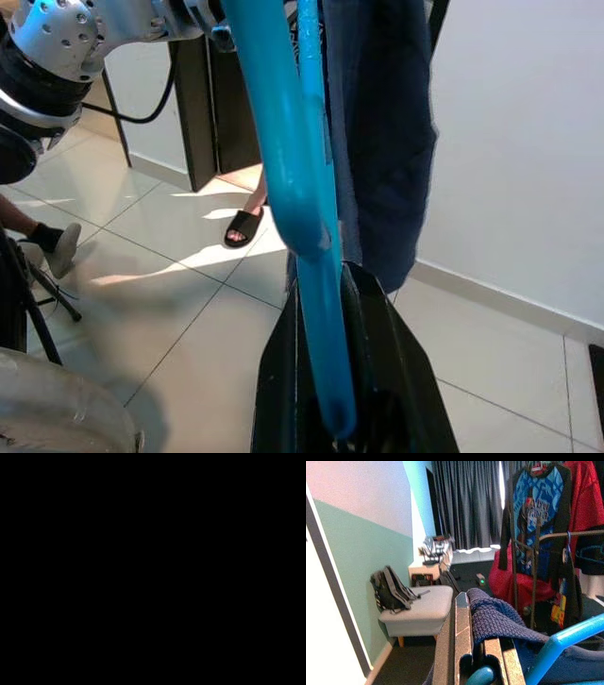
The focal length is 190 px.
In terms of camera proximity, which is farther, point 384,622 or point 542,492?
point 384,622

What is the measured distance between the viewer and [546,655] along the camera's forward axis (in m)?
0.07

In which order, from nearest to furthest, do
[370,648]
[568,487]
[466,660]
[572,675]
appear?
[466,660], [572,675], [568,487], [370,648]

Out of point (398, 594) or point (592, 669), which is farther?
point (398, 594)

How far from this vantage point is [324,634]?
886mm

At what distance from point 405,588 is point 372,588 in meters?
0.25

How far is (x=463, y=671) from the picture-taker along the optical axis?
61 mm

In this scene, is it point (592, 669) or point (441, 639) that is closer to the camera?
point (441, 639)

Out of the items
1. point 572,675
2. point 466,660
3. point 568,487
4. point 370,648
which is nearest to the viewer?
point 466,660

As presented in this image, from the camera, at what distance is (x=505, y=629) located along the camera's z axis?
0.07m

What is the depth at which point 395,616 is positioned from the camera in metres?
1.28

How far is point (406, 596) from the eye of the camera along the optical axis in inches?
54.91

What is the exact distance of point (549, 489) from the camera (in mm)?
894

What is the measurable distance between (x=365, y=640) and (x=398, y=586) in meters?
0.41

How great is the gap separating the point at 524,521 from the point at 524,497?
0.12 m

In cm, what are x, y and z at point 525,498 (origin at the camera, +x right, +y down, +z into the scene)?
(37.6, -40.8, 102.1)

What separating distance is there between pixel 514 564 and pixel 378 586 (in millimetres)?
908

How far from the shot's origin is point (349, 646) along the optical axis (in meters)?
1.02

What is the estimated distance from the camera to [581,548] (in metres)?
0.91

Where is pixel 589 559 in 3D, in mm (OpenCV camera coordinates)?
(634, -68, 893)

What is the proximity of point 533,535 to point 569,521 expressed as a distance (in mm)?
195

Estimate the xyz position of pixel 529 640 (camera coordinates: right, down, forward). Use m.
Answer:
(0.028, 0.025, 0.071)

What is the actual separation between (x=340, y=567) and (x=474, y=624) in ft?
3.76
